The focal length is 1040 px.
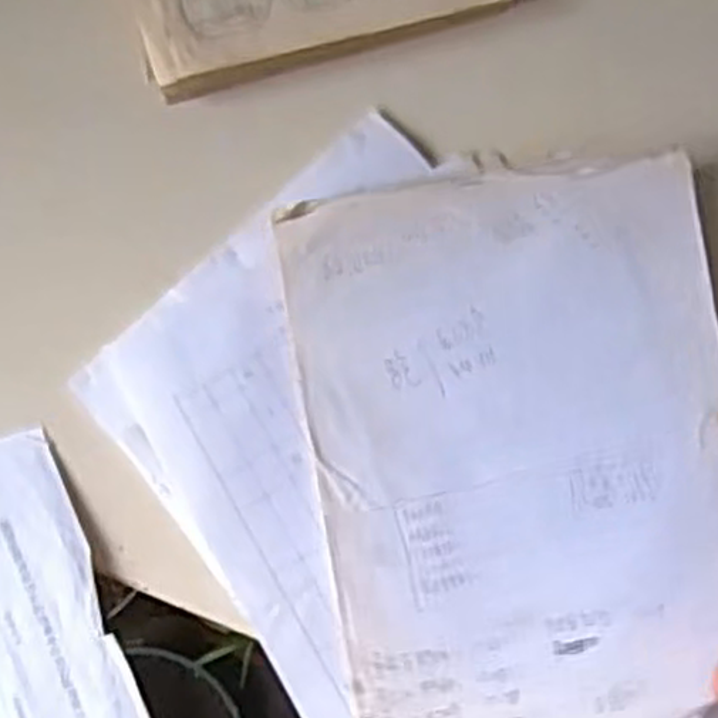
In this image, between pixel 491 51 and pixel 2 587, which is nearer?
pixel 2 587

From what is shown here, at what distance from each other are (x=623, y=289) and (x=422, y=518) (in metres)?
0.15

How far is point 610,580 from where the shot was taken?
1.643 ft

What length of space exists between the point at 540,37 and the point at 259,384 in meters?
0.23

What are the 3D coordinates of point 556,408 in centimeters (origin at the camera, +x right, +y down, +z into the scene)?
(9.7, 2.5, 51.2)

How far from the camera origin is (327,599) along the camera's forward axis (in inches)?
19.46

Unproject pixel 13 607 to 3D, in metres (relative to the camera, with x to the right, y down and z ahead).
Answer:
(-0.162, 0.117, 0.486)

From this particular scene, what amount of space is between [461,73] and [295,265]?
0.14 m

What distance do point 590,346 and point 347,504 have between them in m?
0.14

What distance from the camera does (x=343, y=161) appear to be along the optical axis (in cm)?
53.1

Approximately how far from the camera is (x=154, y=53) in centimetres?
51.1

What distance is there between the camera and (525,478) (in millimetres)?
507

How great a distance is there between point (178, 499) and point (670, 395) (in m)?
0.24

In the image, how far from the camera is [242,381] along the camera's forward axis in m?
0.51

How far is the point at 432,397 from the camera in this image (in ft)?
1.67

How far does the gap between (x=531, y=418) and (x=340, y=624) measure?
136 mm

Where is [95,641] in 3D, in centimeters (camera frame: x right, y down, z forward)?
(-12.3, 13.2, 48.3)

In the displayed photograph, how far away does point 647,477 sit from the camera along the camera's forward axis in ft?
1.67

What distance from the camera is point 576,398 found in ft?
1.68
